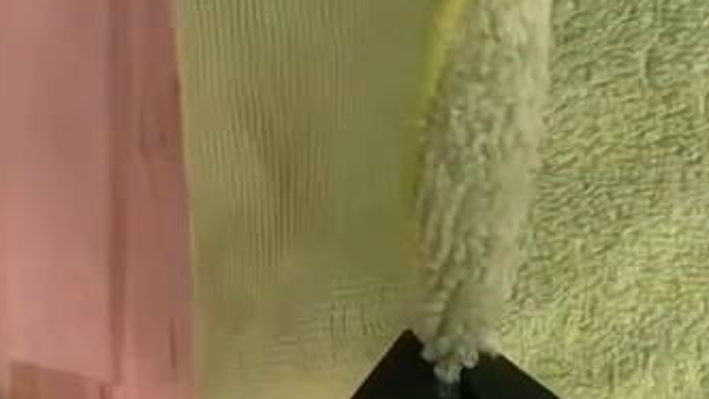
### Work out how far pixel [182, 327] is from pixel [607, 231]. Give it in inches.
4.9

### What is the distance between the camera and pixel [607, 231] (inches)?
6.3

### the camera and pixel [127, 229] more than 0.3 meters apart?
no

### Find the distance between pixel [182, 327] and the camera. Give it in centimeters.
20.7

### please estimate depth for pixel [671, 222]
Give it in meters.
0.158

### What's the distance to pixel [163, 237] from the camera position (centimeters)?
20.4

